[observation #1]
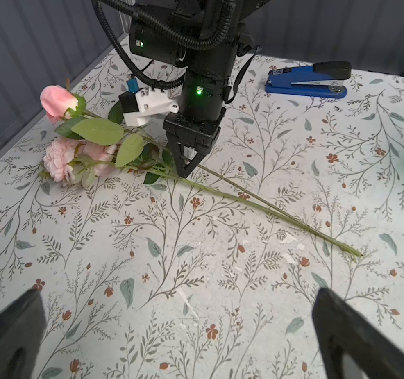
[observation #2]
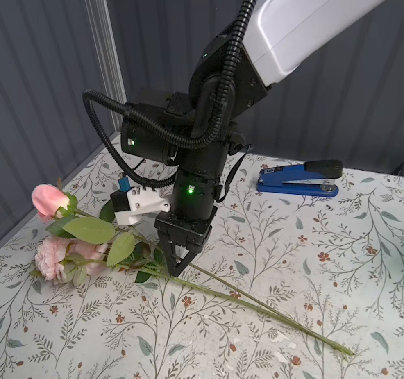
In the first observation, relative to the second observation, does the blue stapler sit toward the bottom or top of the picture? Top
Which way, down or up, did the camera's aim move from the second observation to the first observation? Down
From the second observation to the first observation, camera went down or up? Down
